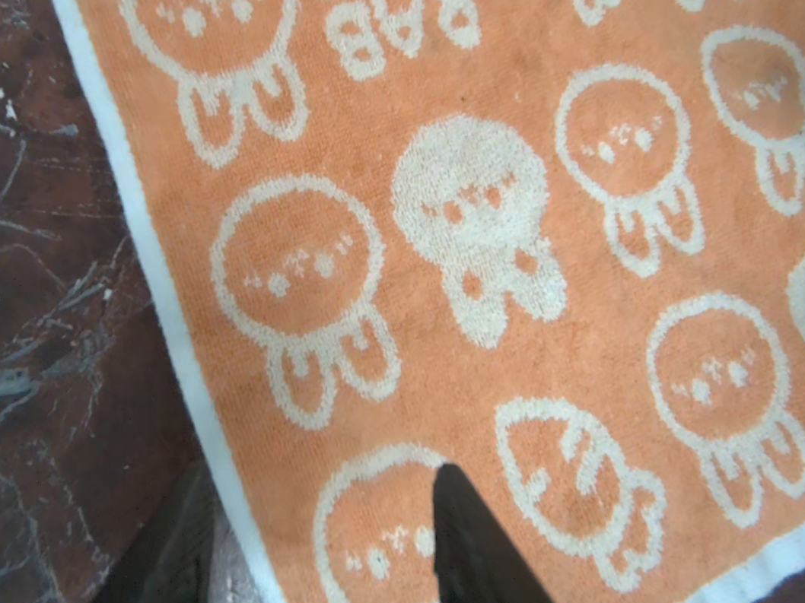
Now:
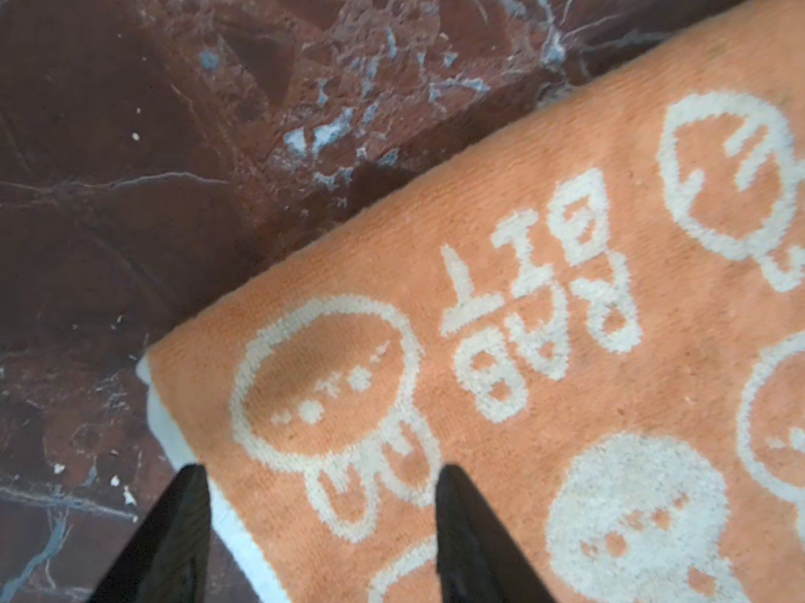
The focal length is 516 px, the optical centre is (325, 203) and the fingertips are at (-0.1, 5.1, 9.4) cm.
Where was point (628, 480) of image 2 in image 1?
[465, 155]
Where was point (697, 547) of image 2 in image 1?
[522, 229]
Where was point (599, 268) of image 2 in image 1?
out of view
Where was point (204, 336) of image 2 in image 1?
out of view
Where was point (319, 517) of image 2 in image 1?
[186, 134]
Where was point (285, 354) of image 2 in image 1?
out of view
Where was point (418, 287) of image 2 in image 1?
out of view
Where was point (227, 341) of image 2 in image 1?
out of view
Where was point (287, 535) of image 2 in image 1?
[152, 130]
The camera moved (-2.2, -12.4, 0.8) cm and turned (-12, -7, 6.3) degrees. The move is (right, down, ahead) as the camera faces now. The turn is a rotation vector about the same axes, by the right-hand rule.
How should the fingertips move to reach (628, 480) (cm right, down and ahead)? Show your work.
Same point in image 1: (465, 155)
Lens distortion: small
Corrected for the turn = (465, 155) rotated by (12, 7, -6.3) degrees = (531, 17)
Shift in y = 17 - 480 = -463 px
Pixels from centre = 17 - 203 = -186 px
Depth = (focal length * move down - pixels from centre * move ahead) / shift = (516 * (-12.4) - (-186) * 0.8) / (-463) = (-6398.4 - (-148.8)) / (-463) = -6249.6 / (-463) = 13.5 cm
Right of the camera ≈ 8.0 cm
Down from the camera ≈ 6.8 cm
From the fingertips = (right, down, depth) - fingertips = (8.0, 6.8, 13.5) - (-0.1, 5.1, 9.4) = (8.1, 1.7, 4.1) cm
Would closing now pinch that exact spot? no
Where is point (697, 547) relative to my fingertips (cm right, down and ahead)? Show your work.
Same point in image 1: (522, 229)
Lens distortion: small
Corrected for the turn = (522, 229) rotated by (12, 7, -6.3) degrees = (598, 91)
Shift in y = 91 - 547 = -456 px
Pixels from centre = 91 - 203 = -112 px
Depth = (focal length * move down - pixels from centre * move ahead) / shift = (516 * (-12.4) - (-112) * 0.8) / (-456) = (-6398.4 - (-89.6)) / (-456) = -6308.8 / (-456) = 13.8 cm
Right of the camera ≈ 10.0 cm
Down from the camera ≈ 8.6 cm
From the fingertips = (right, down, depth) - fingertips = (10.0, 8.6, 13.8) - (-0.1, 5.1, 9.4) = (10.1, 3.5, 4.4) cm
Would closing now pinch that exact spot? no
